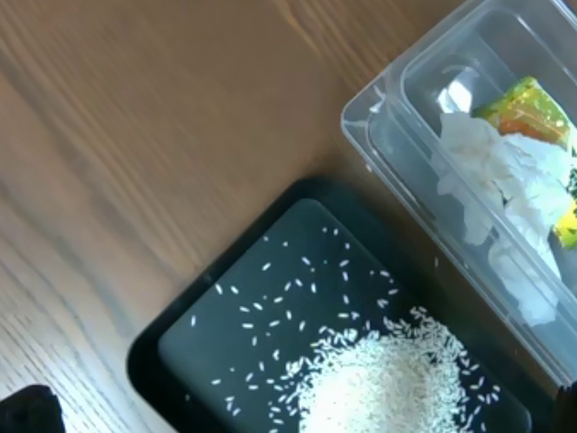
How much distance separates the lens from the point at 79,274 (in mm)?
391

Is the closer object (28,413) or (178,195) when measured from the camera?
(28,413)

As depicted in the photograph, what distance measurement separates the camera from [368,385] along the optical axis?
401mm

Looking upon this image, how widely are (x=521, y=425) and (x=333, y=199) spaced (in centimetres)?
22.1

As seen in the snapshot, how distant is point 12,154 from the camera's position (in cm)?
39.6

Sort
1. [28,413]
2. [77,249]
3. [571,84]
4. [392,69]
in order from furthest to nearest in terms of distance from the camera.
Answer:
[571,84], [77,249], [392,69], [28,413]

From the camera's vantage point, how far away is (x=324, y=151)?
423mm

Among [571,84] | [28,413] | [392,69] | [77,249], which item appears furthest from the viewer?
[571,84]

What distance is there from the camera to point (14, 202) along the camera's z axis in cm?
39.3

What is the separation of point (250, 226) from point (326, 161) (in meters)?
0.076

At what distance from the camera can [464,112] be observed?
39.5 cm

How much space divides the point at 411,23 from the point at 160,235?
0.260 m

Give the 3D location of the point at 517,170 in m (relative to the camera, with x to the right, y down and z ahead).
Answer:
(0.163, -0.033, 0.388)

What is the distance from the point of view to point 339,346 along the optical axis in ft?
1.324

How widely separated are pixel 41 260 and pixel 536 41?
16.29 inches

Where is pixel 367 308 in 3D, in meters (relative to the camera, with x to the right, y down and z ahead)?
(0.058, 0.068, 0.409)

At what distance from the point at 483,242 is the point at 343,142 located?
129 mm

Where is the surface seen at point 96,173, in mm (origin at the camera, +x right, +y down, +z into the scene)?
(-137, -31, 401)

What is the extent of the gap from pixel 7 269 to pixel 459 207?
0.325 meters

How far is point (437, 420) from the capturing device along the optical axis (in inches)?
15.90

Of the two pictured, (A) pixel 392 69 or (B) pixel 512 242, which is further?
(B) pixel 512 242

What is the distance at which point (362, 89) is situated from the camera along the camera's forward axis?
0.432 metres

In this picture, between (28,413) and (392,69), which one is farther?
(392,69)
